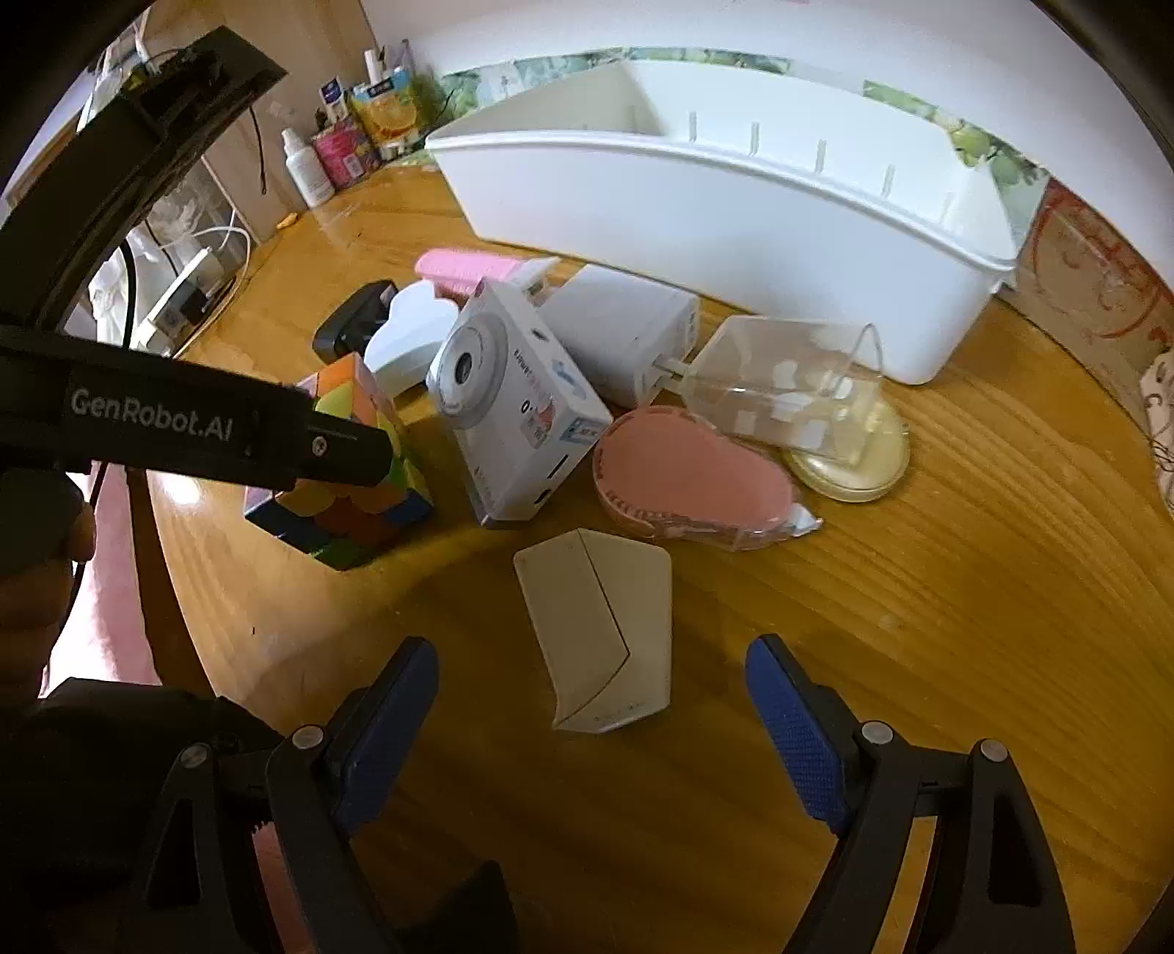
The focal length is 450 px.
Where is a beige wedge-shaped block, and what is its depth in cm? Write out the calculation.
Position in the image: (602, 624)
Edge pixels: (539, 643), (672, 611)
Span in the image = √((672 - 539)² + (643 - 611)²) = 137 px
Real span ≈ 3.9 cm
Distance from the camera = focal length · real span / span in the image = 450 · 3.9 / 137 = 12.8 cm
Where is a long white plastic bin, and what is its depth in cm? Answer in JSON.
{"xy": [734, 219], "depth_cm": 14.8}
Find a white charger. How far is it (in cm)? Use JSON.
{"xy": [624, 330], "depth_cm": 16.2}
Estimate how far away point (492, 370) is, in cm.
14.8
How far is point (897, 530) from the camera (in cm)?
14.5
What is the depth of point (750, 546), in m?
0.147
